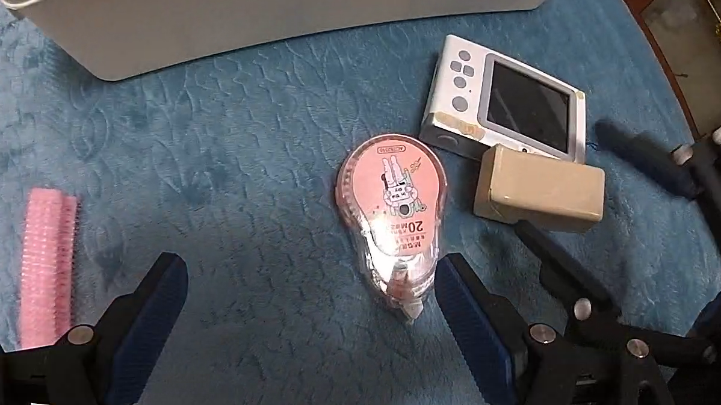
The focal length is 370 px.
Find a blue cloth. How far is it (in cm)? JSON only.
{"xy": [216, 149], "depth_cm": 16.7}
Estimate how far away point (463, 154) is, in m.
0.166
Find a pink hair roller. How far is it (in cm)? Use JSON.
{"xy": [48, 263], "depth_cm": 12.7}
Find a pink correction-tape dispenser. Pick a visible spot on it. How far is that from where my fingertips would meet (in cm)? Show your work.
Where the fingertips would meet: pixel (306, 256), depth ≈ 13.1 cm
Pink correction-tape dispenser: pixel (394, 209), depth ≈ 14.5 cm
Ahead = object depth - fingertip depth = 14.5 - 13.1 = 1.4 cm
Right of the fingertips ≈ 3.5 cm
Down from the fingertips ≈ -1.5 cm
Distance = √(ahead² + right² + down²) = √(1.4² + 3.5² + (-1.5)²) = 4.1 cm
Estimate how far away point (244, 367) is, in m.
0.139
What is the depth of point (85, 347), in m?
0.063
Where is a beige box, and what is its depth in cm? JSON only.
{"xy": [538, 188], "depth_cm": 13.0}
